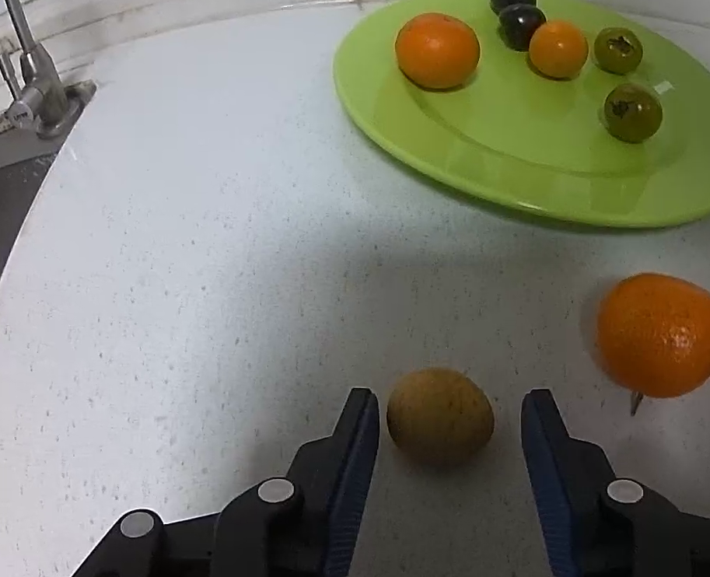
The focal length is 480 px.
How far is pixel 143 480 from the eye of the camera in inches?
5.01

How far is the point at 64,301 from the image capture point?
169 millimetres

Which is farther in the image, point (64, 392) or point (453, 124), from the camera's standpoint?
point (453, 124)

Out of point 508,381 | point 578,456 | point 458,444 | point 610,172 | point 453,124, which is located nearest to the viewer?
point 578,456

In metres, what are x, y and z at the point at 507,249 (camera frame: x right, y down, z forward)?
(0.054, -0.014, 0.164)

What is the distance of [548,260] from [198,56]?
250mm

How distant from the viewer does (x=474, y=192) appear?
15.5cm

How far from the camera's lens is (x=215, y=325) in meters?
0.16

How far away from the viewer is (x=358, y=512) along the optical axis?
0.295ft

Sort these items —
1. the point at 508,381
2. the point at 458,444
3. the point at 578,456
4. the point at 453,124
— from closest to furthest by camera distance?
the point at 578,456 < the point at 458,444 < the point at 508,381 < the point at 453,124

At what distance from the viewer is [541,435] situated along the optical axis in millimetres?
94

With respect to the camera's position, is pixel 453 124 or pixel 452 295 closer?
pixel 452 295

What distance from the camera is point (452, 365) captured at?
0.14 metres

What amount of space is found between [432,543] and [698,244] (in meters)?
0.15

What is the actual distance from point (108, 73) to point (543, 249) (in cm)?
30.3

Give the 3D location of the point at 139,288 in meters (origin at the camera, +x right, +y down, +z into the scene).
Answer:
(-0.082, 0.000, 0.168)

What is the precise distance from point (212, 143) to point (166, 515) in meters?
0.16

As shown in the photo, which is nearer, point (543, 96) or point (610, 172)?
point (610, 172)

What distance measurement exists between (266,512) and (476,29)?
27.1 centimetres

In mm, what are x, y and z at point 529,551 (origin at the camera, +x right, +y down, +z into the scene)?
(43, 70, 106)

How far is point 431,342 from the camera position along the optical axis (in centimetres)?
14.6

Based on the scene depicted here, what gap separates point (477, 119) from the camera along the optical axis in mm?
201

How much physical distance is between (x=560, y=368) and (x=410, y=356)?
0.05 meters
